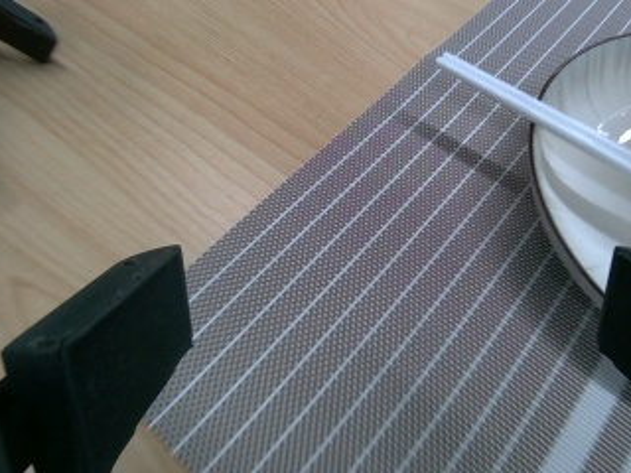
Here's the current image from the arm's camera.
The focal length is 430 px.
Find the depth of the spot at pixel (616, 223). Depth: 178 millimeters.
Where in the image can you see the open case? I can't see the open case here.
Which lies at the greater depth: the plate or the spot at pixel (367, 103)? That would be the spot at pixel (367, 103).
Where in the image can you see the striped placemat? (371, 296)
